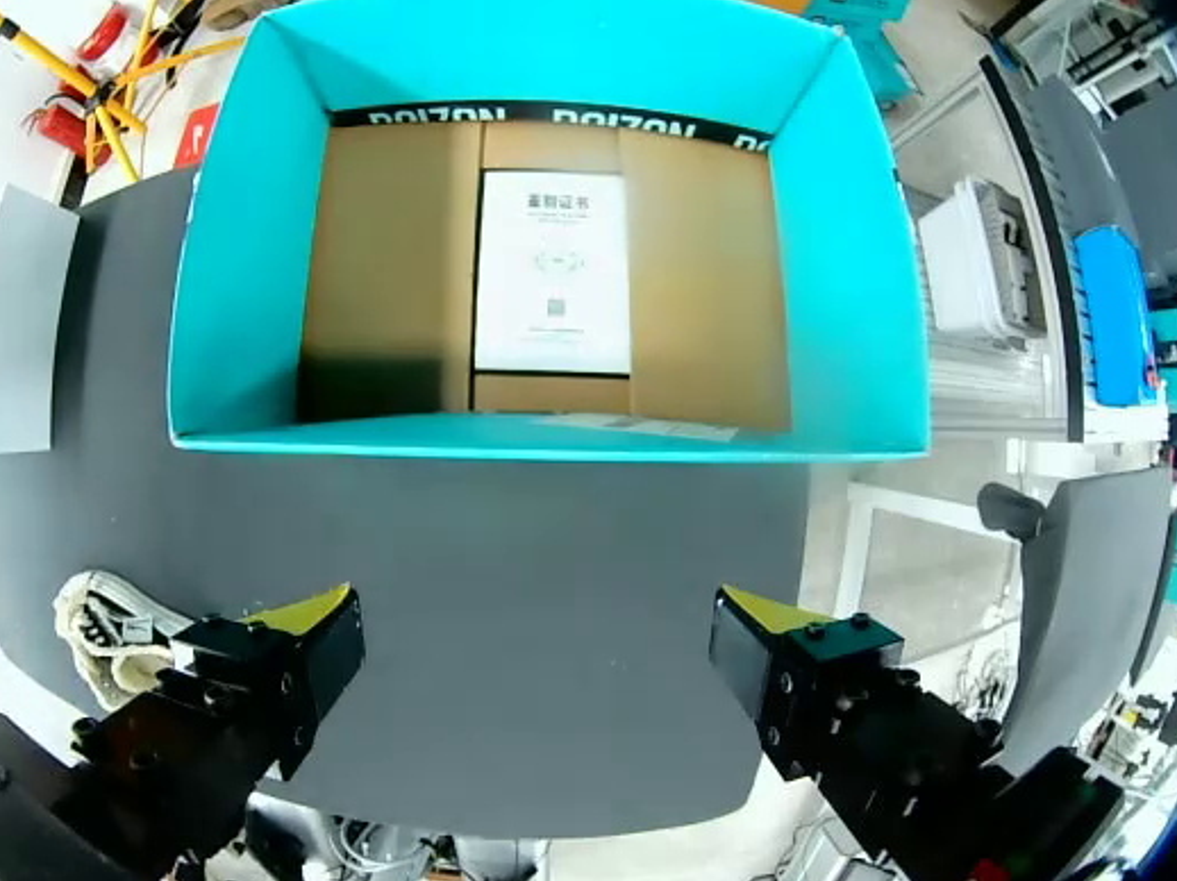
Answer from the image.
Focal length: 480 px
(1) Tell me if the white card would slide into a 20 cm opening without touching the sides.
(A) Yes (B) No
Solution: A
